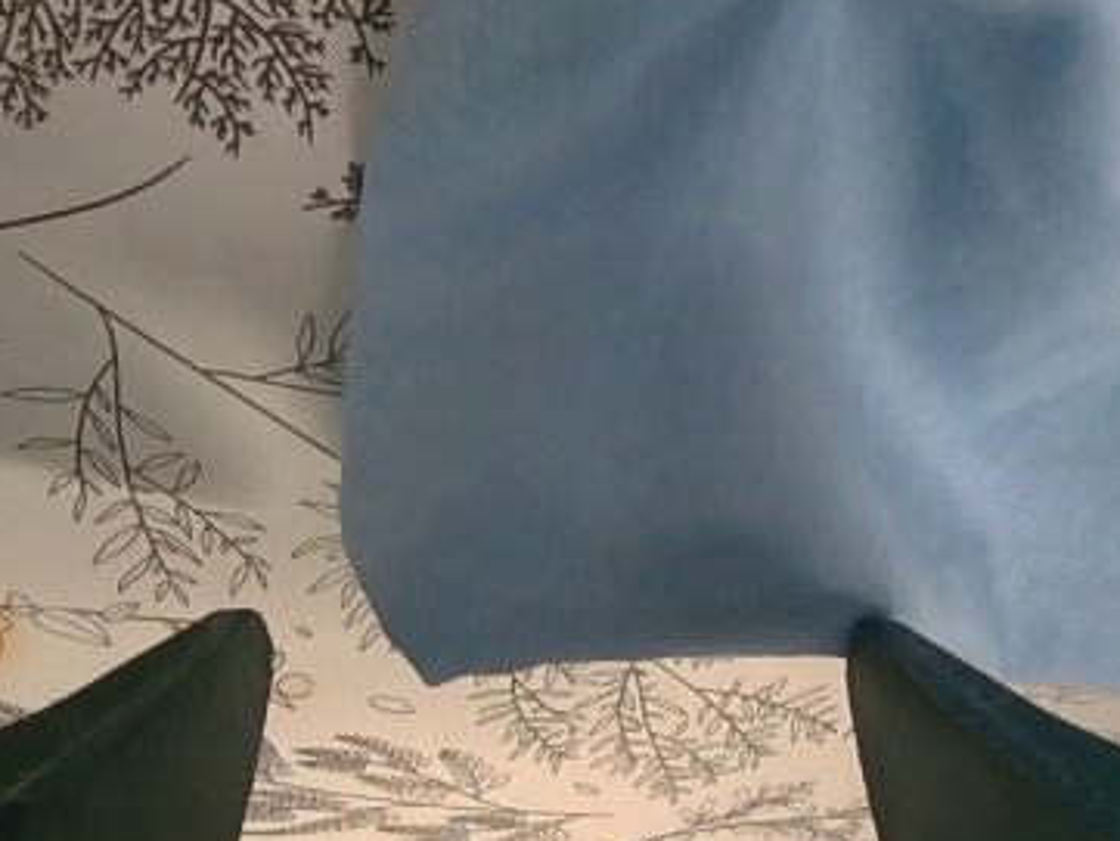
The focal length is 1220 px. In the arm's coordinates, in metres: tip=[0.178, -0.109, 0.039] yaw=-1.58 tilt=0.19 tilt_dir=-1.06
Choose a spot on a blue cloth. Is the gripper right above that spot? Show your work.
Blue cloth: at (978, 190)
Where the gripper would land: (534, 545)
Gap right in the image ≈ 0.052 m
Gap up in the image ≈ 0.046 m
Image right, in the arm's axes = (cos(yaw), sin(yaw)) = (cos(-1.58), sin(-1.58)) = (-0.009, -1.000)
Image up, in the arm's axes = (-sin(yaw), cos(yaw)) = (1.000, -0.009)
Move = gap right × image right + gap up × image up = 0.052 × (-0.009, -1.000) + 0.046 × (1.000, -0.009) = (0.046, -0.052) m
New position = tip + move = (0.178, -0.109) + (0.046, -0.052) = (0.224, -0.161) m
Distance to move = √(0.046² + (-0.052)²) = 0.069 m
Lined up (within 0.02 m)? 0.069 ≥ 0.02, so no
